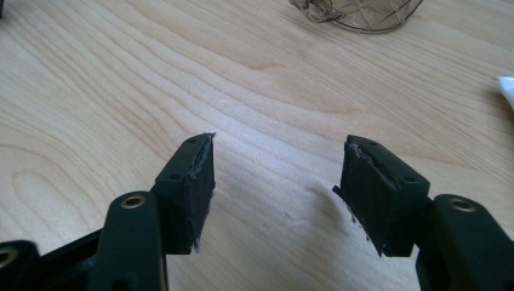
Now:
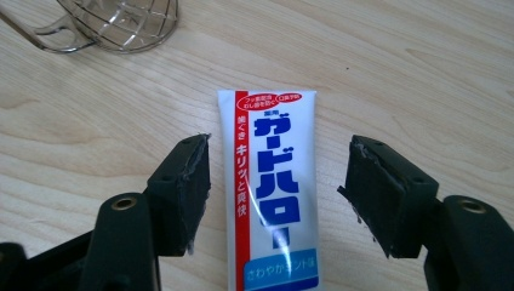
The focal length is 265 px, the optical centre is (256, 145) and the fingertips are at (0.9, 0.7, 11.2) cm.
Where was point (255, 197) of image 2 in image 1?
out of view
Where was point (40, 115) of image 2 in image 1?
[289, 80]
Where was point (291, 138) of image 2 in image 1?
out of view
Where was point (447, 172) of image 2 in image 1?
out of view
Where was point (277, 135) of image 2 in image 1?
out of view
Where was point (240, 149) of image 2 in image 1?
out of view
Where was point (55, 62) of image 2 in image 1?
[293, 33]
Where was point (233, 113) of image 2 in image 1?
out of view
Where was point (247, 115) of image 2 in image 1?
out of view
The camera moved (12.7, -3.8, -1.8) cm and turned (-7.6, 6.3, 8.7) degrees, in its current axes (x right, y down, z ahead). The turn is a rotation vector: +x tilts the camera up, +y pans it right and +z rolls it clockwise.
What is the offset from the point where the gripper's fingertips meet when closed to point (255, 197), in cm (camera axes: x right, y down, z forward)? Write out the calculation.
Same point in image 1: out of view, so can't triangulate
Depth by eye ≈ 11.8 cm
Right of the camera = (x − centre x) × depth / focal length = (255 − 256) × 11.8 / 265 = 0.0 cm
Down from the camera = (y − centre y) × depth / focal length = (197 − 145) × 11.8 / 265 = 2.3 cm
Offset = (right, down, depth) − fingertips = (0.0, 2.3, 11.8) − (0.9, 0.7, 11.2) = (-0.9, 1.6, 0.6) cm
Would the fingertips close on that exact spot? maybe
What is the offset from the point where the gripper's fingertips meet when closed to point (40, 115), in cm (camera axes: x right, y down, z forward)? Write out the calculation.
Same point in image 1: (289, 80)
Lens distortion: small
With the camera's turn undone = (289, 80) rotated by (7.6, -6.3, -8.7) degrees = (247, 40)
Parallax in x = 247 − 40 = 207 px
Pixels from centre = 247 − 256 = -9 px
Depth = (focal length × move right − pixels from centre × move ahead) / parallax = (265 × 12.7 − (-9) × (-1.8)) / 207 = (3365.5 − 16.2) / 207 = 3349.3 / 207 = 16.2 cm
Right of the camera ≈ -13.4 cm
Down from the camera ≈ -1.8 cm
Offset = (right, down, depth) − fingertips = (-13.4, -1.8, 16.2) − (0.9, 0.7, 11.2) = (-14.3, -2.5, 5.0) cm
Would the fingertips close on that exact spot? no
